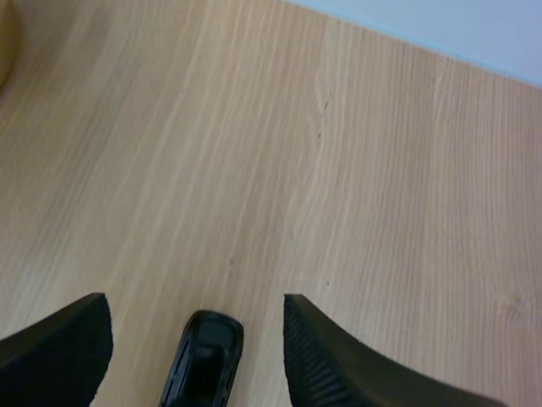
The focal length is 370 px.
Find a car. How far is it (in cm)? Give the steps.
Location: (200, 367)
Endpoints: (170, 368), (231, 387)
Size in the image = √((231 - 170)² + (387 - 368)²) = 64 px
Real size ≈ 2.7 cm
Distance from the camera = focal length × real size / size in the image = 370 × 2.7 / 64 = 15.6 cm
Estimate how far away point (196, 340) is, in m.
0.158
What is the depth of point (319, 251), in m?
0.202
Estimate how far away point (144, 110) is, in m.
0.211
